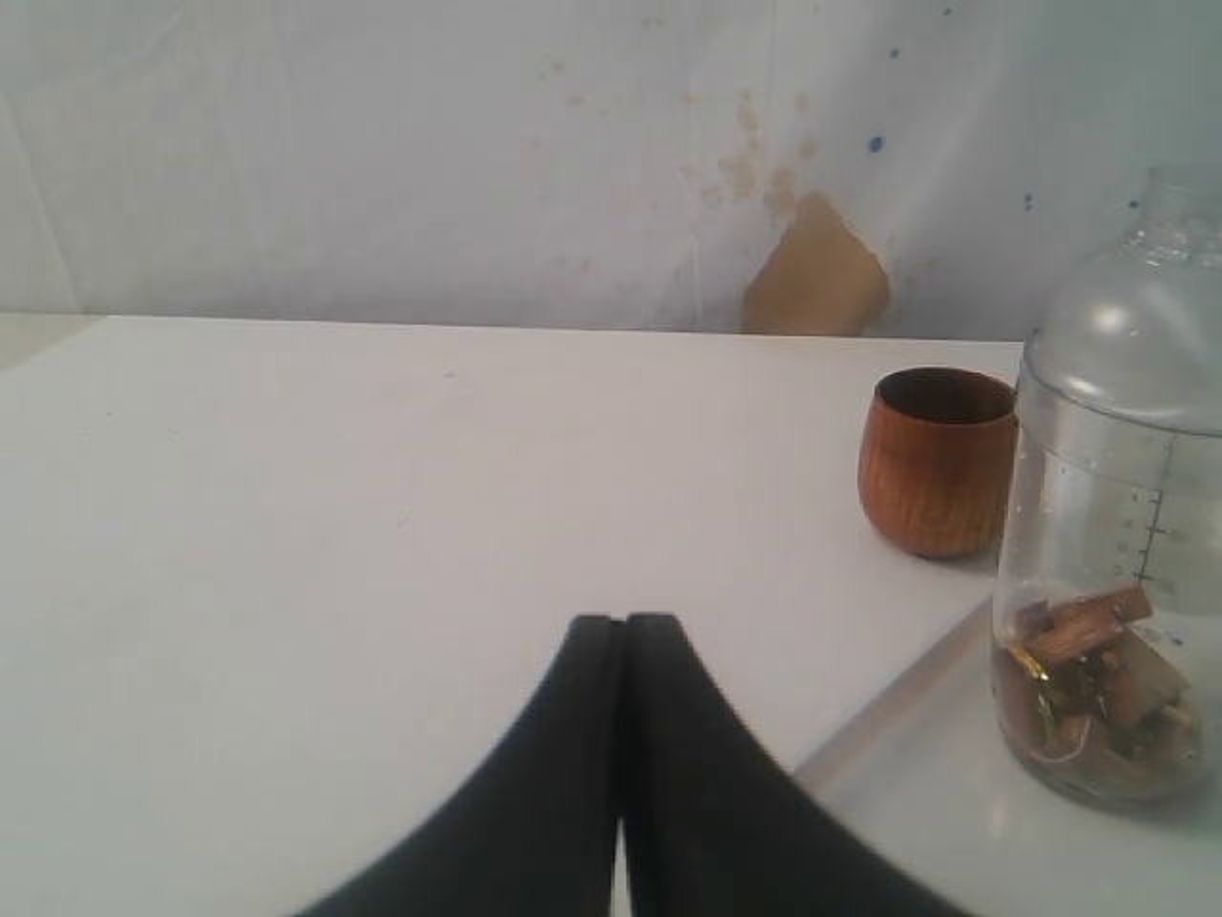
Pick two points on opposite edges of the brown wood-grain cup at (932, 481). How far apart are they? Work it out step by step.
Physical span ≈ 9.7 cm
Edge pixels: (921, 556), (949, 367)
Span in pixels = sqrt((949 - 921)^2 + (556 - 367)^2) = 191 px
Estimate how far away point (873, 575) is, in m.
0.447
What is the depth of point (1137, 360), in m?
0.260
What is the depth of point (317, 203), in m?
0.731
